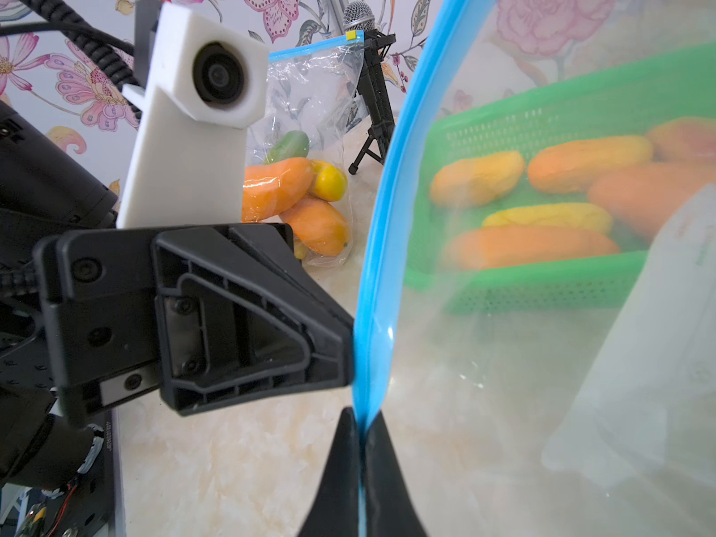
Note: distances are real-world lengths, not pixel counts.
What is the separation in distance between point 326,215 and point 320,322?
0.327 m

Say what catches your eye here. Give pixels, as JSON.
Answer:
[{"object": "clear zip-top bag", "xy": [553, 372]}]

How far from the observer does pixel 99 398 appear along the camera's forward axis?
4.19 inches

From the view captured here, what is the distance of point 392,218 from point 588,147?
358 mm

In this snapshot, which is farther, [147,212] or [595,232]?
[595,232]

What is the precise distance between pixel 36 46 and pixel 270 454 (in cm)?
63.1

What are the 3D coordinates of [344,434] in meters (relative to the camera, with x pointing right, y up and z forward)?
(-0.004, -0.041, 0.083)

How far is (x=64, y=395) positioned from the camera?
10.0 cm

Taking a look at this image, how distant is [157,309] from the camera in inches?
4.10

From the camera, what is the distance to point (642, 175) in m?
0.272

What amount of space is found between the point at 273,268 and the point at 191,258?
0.085 feet

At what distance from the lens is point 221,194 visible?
0.128 m

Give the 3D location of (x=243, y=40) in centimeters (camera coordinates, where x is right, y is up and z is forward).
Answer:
(-4.0, 7.5, 10.5)

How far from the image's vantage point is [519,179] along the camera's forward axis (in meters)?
0.353

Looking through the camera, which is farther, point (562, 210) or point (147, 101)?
point (562, 210)

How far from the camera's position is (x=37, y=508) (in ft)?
1.218

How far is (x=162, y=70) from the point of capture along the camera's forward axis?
0.323 feet

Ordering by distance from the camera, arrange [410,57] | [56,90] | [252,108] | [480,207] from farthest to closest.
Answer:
[410,57]
[56,90]
[480,207]
[252,108]
